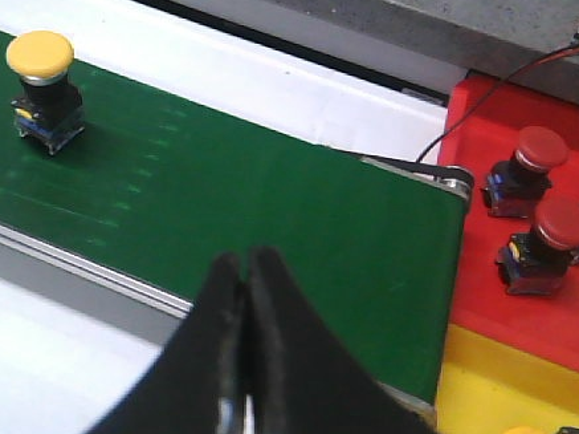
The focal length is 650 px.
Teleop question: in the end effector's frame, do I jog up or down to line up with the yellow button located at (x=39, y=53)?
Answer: down
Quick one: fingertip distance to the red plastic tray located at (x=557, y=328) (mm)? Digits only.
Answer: 427
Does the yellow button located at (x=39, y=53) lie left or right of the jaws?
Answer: left
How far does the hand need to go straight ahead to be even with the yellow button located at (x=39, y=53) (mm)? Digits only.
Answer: 272
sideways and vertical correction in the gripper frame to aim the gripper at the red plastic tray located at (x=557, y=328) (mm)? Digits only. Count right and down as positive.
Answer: [219, 227]
